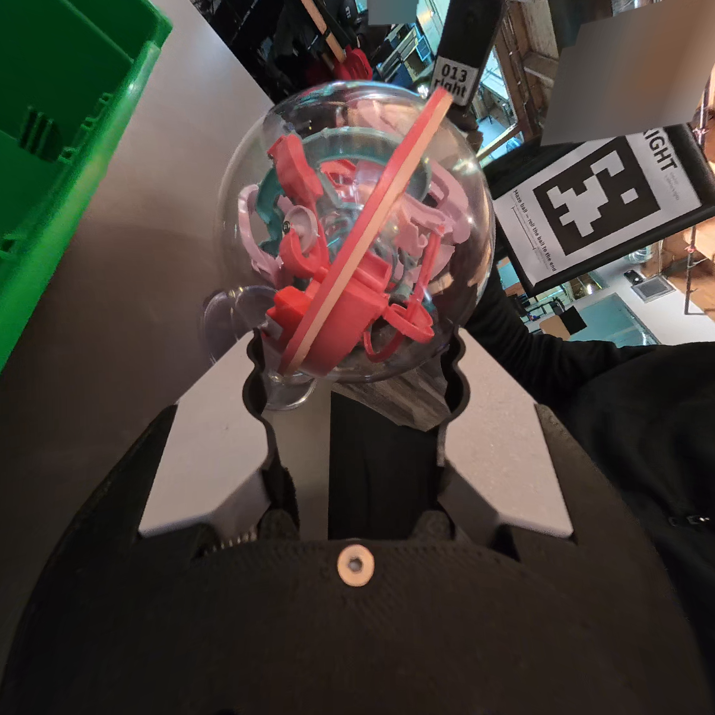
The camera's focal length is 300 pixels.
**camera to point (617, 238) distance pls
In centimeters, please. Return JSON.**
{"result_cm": 56.6}

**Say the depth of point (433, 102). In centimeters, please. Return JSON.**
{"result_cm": 10.2}

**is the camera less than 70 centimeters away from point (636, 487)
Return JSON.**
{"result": true}

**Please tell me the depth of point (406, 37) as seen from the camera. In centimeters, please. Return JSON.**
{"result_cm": 227.6}

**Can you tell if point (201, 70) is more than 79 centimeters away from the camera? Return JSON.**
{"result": false}

